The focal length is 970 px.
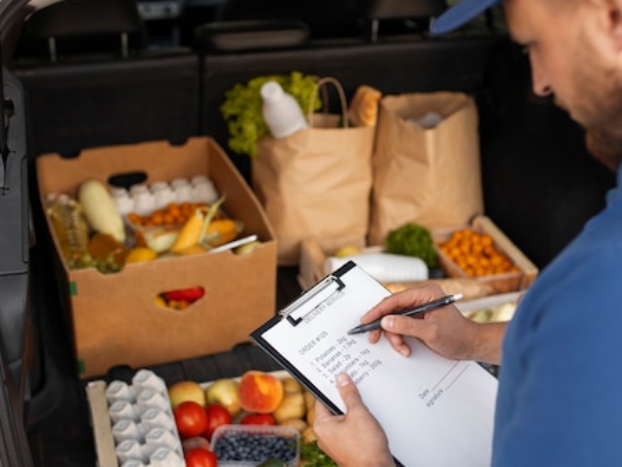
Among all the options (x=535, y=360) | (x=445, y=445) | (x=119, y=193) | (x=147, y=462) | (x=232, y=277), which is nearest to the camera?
(x=535, y=360)

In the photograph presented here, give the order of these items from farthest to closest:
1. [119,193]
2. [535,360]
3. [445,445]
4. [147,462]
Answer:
[119,193], [147,462], [445,445], [535,360]

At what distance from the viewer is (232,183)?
284cm

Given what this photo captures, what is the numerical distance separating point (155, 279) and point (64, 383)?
345 mm

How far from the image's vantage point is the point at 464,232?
9.86 feet

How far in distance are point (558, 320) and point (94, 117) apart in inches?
83.5

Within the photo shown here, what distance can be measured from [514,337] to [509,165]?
2.11 meters

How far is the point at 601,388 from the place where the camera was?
0.82 metres

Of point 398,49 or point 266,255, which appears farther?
point 398,49

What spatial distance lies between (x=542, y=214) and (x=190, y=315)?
3.65 feet

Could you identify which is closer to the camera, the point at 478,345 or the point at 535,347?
the point at 535,347

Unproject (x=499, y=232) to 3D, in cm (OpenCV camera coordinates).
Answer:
(58, 0, 297)

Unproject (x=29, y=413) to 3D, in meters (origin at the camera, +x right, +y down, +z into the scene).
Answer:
(-0.62, 0.40, 2.18)

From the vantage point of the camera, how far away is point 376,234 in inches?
119

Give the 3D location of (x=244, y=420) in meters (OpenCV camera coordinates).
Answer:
(-0.15, 0.43, 2.22)

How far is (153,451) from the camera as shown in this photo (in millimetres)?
2008

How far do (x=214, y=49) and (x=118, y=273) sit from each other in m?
0.83

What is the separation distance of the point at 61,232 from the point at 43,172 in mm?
238

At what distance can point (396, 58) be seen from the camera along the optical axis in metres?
2.98

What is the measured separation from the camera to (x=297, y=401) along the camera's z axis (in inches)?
89.7

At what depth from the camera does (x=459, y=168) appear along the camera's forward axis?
295 cm

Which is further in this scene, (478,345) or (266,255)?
(266,255)

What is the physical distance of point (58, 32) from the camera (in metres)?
2.57
